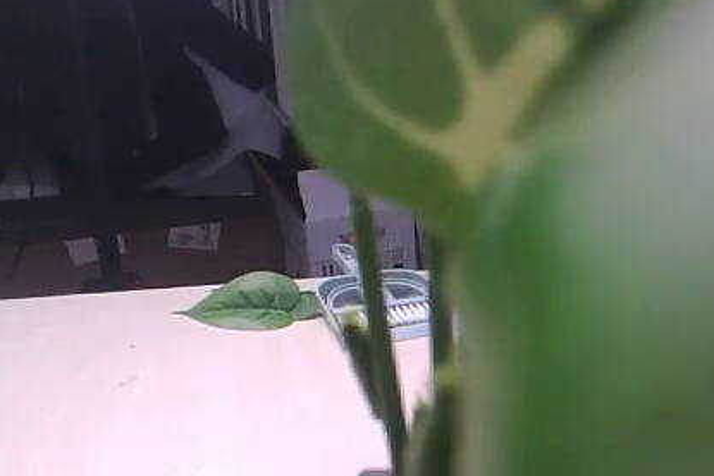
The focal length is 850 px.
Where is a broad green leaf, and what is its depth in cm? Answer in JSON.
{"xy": [260, 299], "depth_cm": 73.2}
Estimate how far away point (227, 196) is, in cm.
208.3
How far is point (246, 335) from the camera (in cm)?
66.8
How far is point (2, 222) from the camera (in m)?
1.879
